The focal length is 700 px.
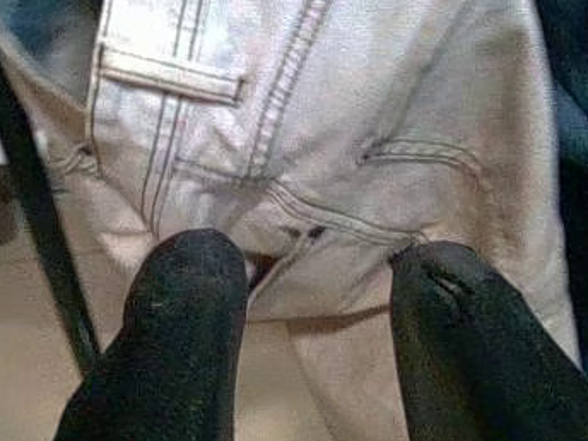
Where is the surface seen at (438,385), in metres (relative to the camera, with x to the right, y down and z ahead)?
(0.016, 0.018, 0.079)

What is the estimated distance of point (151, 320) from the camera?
0.075 metres

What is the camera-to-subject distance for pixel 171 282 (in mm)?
82

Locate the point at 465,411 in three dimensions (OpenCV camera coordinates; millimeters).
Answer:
(17, 19, 70)

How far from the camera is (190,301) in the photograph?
0.078 metres

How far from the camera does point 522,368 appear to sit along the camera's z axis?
0.069m

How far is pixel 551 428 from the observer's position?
0.207 feet

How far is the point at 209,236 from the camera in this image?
0.097 m

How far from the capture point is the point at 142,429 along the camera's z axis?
6.2 centimetres

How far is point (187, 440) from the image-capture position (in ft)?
0.202

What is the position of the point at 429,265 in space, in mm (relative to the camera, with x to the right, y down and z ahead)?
(17, 6, 88)

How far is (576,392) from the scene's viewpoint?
0.220ft
